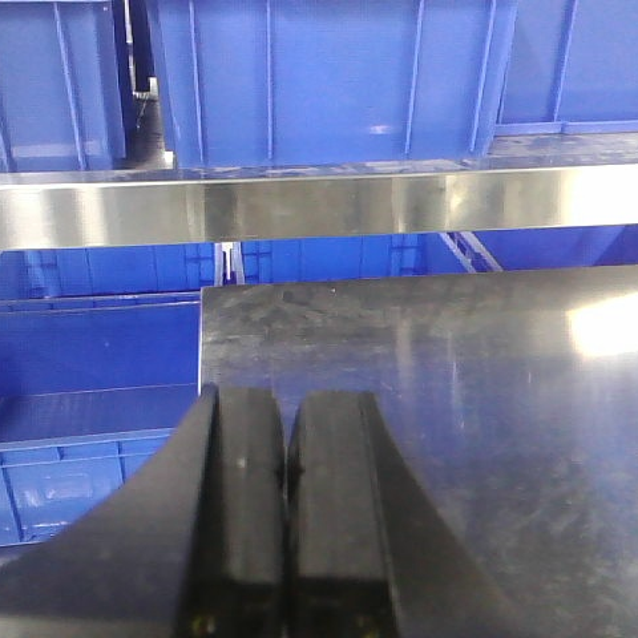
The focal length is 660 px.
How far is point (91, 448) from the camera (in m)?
0.802
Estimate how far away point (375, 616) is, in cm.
6.9
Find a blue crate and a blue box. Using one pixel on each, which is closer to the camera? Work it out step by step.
Blue crate: pixel (28, 415), depth ≈ 112.5 cm
Blue box: pixel (274, 83), depth ≈ 60.0 cm
Compare the depths: 60.0 < 112.5
Closer to the camera: blue box
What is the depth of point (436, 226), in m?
0.604
